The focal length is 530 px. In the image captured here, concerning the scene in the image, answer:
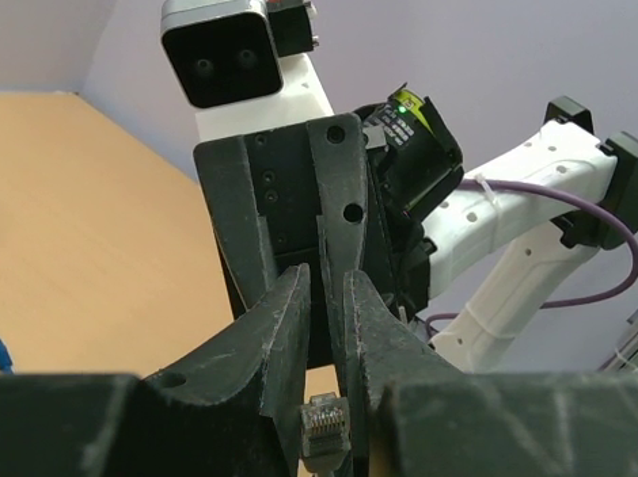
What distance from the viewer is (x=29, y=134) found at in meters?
0.772

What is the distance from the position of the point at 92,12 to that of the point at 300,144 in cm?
84.1

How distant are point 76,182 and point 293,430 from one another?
71.5 centimetres

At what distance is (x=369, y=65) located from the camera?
2.702 ft

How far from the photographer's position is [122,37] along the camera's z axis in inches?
37.01

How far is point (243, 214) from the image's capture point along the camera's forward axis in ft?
0.653

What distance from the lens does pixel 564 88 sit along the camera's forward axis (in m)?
0.750

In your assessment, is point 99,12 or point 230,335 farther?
point 99,12

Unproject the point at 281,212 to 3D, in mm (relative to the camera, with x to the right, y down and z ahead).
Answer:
(-15, -11, 213)

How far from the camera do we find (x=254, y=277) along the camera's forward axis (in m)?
0.186

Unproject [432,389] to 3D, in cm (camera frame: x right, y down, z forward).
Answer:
(0.7, 0.9, 3.3)

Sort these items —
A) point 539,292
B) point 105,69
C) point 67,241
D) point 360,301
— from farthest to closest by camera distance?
point 105,69
point 67,241
point 539,292
point 360,301

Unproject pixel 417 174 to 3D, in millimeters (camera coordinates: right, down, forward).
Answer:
(54, -35, 286)

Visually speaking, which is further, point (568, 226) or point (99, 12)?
point (99, 12)

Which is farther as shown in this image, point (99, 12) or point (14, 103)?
point (99, 12)

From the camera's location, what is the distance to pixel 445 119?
813 mm

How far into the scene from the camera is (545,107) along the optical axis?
76.6 centimetres

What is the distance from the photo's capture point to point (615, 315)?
83.5 centimetres

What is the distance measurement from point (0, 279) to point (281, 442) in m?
0.537

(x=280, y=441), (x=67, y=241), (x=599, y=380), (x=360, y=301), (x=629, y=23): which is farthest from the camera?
(x=629, y=23)

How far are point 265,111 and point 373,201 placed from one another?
0.200 feet

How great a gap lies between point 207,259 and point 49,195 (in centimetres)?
21.5

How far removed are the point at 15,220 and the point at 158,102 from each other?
16.09 inches
